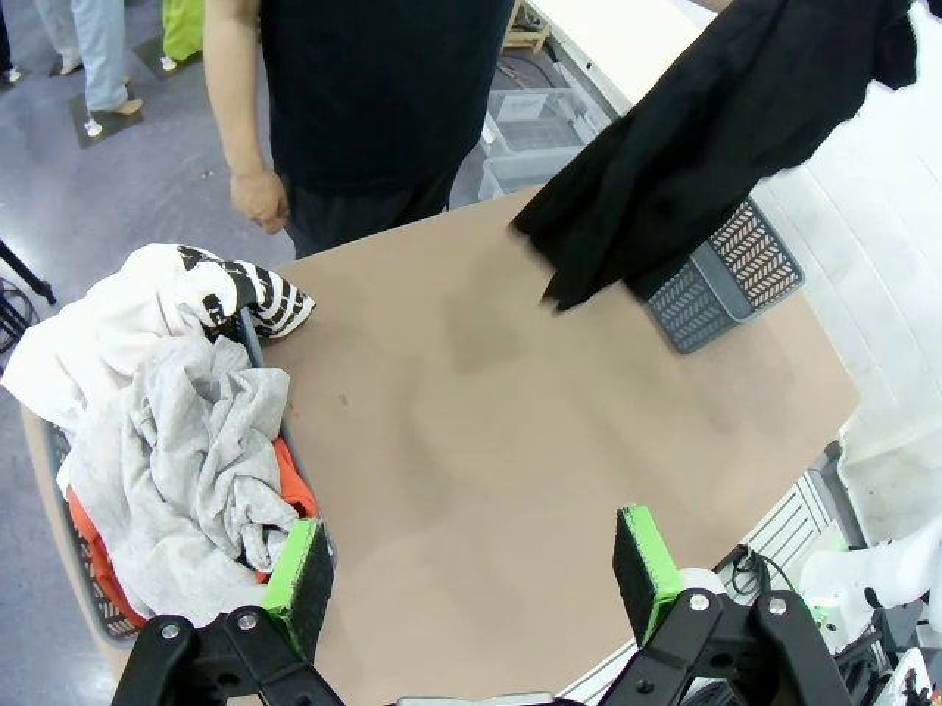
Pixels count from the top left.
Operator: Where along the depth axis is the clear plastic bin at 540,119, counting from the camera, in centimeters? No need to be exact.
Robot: 217cm or so.
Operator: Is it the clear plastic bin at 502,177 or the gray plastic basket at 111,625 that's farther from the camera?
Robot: That would be the clear plastic bin.
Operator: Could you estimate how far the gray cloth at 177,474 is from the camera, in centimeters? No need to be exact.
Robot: The gray cloth at 177,474 sits about 34cm away.
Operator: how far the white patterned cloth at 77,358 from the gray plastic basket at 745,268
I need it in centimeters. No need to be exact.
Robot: Estimated: 91cm.
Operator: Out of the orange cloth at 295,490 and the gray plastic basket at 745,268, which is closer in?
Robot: The orange cloth, by the look of it.
